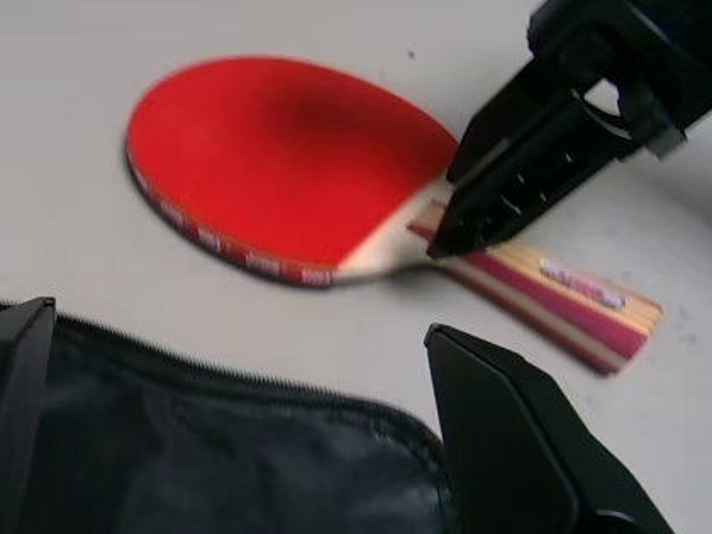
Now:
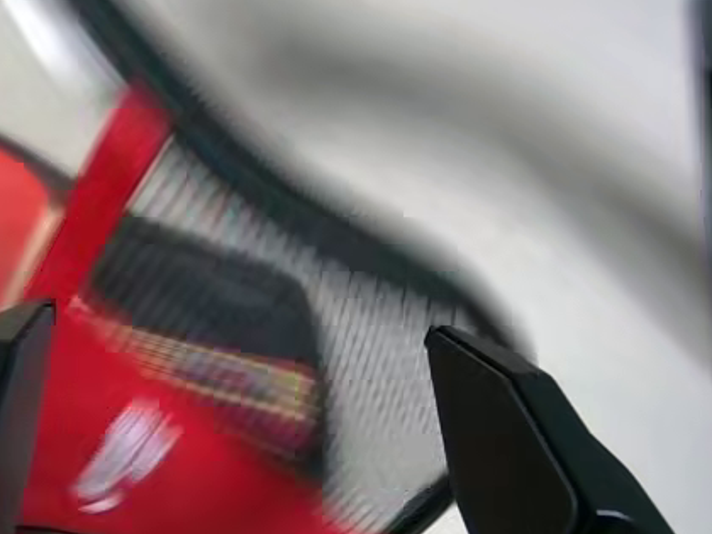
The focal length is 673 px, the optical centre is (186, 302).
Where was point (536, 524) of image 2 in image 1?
on the gripper
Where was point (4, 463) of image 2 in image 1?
on the gripper
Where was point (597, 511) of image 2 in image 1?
on the gripper
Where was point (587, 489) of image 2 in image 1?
on the gripper
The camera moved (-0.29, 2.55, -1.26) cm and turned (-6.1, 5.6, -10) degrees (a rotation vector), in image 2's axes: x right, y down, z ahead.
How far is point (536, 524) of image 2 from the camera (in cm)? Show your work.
In image 1: it moves with the camera, so can't triangulate
Depth by eye ≈ 8.8 cm
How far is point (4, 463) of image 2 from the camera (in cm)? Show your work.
In image 1: it moves with the camera, so can't triangulate
Depth by eye ≈ 9.3 cm
